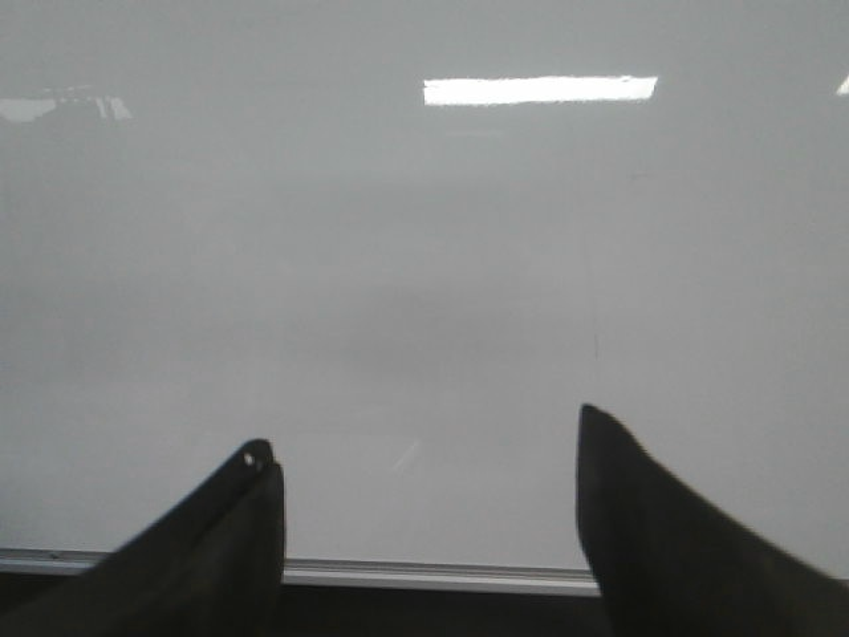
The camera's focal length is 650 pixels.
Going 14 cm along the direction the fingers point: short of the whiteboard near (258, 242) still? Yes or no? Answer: Yes
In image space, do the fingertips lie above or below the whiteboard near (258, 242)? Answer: Below
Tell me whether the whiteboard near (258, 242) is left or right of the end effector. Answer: left
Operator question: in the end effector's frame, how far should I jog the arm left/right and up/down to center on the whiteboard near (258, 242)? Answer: Left 10.0 cm, down 3.0 cm
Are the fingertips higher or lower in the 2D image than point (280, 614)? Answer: Higher
